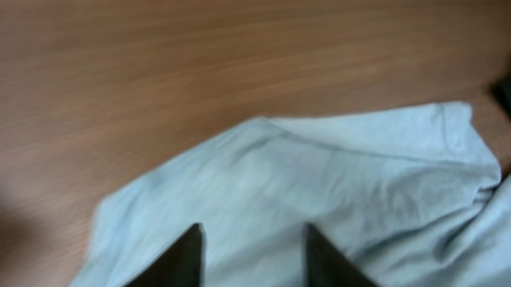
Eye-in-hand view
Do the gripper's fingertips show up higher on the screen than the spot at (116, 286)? yes
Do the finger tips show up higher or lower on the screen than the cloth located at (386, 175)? lower
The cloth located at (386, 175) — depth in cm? ~24.1 cm
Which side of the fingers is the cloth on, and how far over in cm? 12.2 cm right
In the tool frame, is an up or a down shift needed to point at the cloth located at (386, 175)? down
